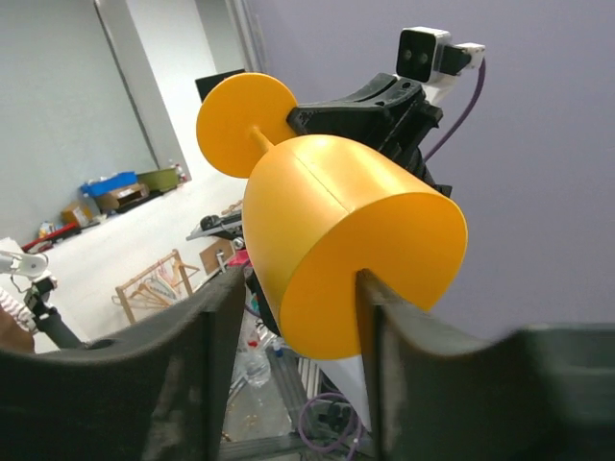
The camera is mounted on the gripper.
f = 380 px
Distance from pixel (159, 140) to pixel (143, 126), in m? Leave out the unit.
0.2

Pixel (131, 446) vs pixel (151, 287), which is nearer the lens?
pixel (131, 446)

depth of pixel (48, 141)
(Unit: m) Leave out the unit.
2.5

